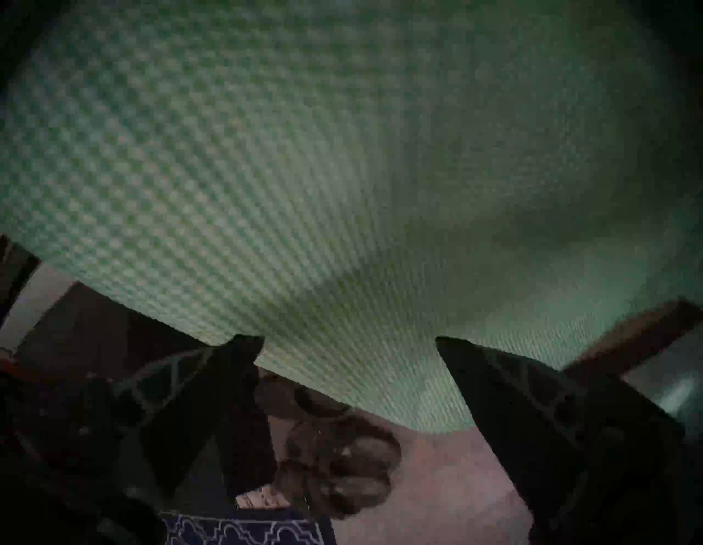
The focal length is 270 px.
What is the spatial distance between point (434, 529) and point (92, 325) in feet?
2.592

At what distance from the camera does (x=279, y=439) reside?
0.598 metres

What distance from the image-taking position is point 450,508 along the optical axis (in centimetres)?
44.6

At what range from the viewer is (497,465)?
45.2 centimetres

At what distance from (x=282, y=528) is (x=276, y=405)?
0.298m

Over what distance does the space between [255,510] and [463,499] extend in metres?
0.476

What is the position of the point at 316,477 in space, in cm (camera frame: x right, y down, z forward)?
(-6.6, 41.6, 49.2)

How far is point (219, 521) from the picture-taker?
1.789 feet

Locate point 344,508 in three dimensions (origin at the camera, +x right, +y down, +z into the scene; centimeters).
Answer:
(-1.0, 47.9, 47.1)

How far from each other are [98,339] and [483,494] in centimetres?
79.1

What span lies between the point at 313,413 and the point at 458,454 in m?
0.305

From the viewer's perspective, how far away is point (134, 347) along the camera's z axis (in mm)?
388

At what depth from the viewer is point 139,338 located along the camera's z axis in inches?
15.95

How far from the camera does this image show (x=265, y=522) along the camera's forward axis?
0.523 metres

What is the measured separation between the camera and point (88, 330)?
0.443m

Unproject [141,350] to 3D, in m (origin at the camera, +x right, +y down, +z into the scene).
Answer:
(-0.347, 0.133, 0.400)

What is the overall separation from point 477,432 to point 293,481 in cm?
39.5

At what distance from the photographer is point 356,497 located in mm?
483
